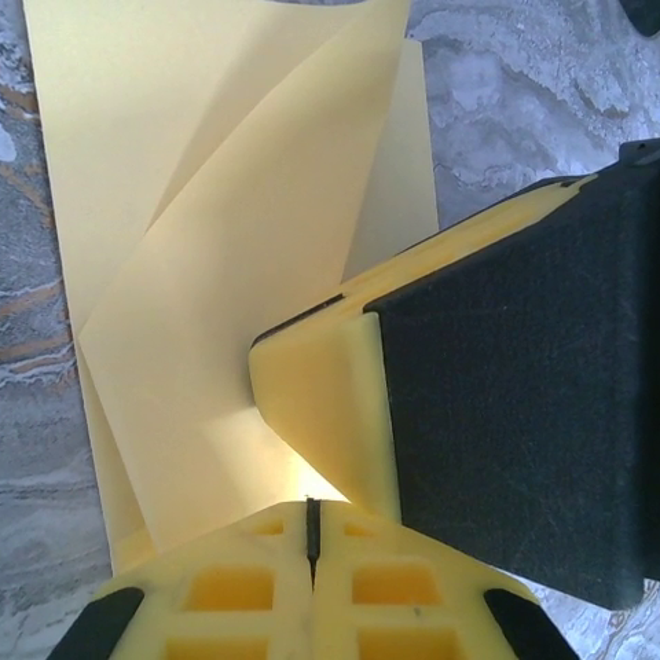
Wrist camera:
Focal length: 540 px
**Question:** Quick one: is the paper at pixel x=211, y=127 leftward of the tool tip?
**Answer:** yes

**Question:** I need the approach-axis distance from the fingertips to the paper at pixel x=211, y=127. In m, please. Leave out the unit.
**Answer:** 0.042

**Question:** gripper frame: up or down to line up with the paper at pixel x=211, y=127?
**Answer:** up

